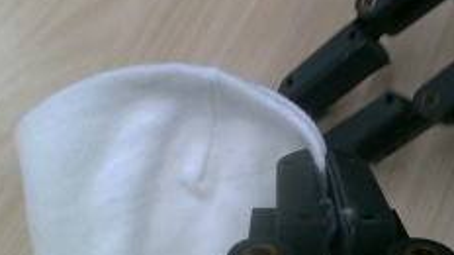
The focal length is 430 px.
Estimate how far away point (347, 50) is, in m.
0.14
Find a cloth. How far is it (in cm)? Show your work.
Position in the image: (151, 146)
Edge pixels: (30, 223), (324, 148)
Size in pixels = sqrt((324 - 30)**2 + (223 - 148)**2) = 303 px
Actual size ~ 8.7 cm
Depth = focal length * actual size / size in pixels = 430 * 8.7 / 303 = 12.3 cm
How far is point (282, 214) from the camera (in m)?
0.08
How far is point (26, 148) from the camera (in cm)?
12.8
